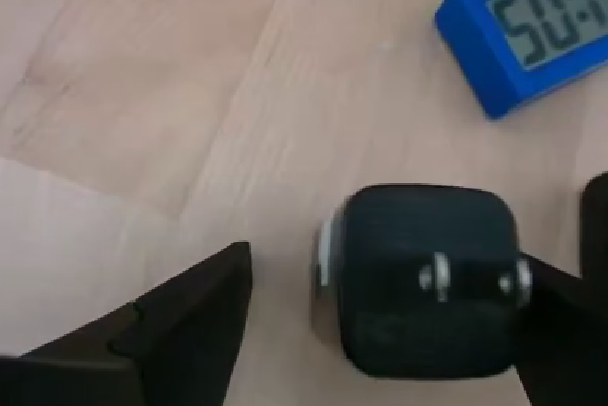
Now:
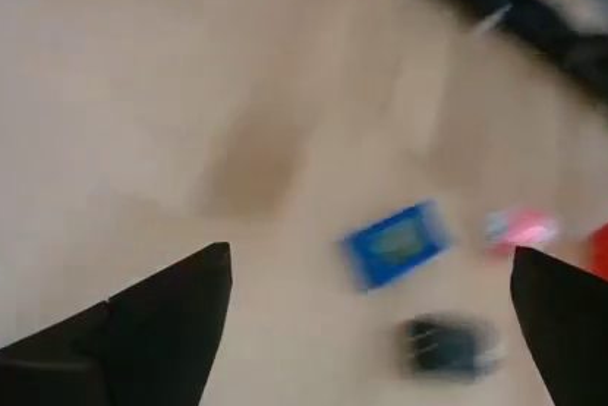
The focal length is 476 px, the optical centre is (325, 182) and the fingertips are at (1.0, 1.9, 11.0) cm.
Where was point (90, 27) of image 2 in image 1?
out of view
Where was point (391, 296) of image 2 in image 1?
[554, 126]
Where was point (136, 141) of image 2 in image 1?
out of view
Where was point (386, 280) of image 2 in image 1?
[541, 92]
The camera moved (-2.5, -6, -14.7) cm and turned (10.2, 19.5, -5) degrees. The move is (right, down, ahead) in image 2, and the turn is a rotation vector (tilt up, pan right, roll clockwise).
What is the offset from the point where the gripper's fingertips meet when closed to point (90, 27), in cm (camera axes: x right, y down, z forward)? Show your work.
Same point in image 1: out of view, so can't triangulate
Estimated depth ≈ 25.6 cm
Right of the camera ≈ -12.8 cm
Down from the camera ≈ -8.4 cm
Offset = (right, down, depth) - fingertips = (-12.8, -8.4, 25.6) - (1.0, 1.9, 11.0) = (-13.8, -10.3, 14.6) cm
Between the fingers? no
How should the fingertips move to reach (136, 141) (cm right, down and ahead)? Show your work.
Same point in image 1: out of view, so can't triangulate
Estimated depth ≈ 24.7 cm
Right of the camera = (x - centre x) * depth / focal length = (136 - 325) * 24.7 / 476 = -9.8 cm
Down from the camera = (y - centre y) * depth / focal length = (141 - 182) * 24.7 / 476 = -2.1 cm
Offset = (right, down, depth) - fingertips = (-9.8, -2.1, 24.7) - (1.0, 1.9, 11.0) = (-10.8, -4.0, 13.7) cm
Between the fingers? no
